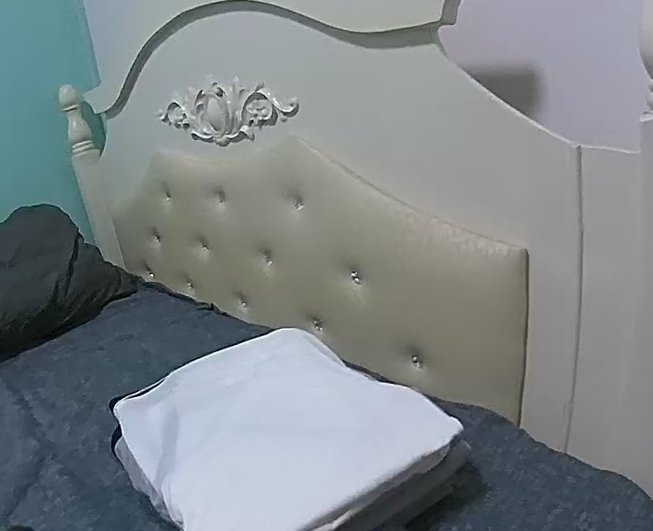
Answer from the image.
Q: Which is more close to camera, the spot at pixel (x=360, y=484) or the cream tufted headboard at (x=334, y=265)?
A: The spot at pixel (x=360, y=484).
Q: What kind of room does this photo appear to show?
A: It appears to show a bedroom.
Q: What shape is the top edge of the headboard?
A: It is curved, rising and dipping in flowing arches.
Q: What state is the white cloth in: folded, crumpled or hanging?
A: Neatly folded
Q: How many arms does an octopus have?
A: Eight
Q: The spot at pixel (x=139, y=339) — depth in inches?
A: 40.2 in.
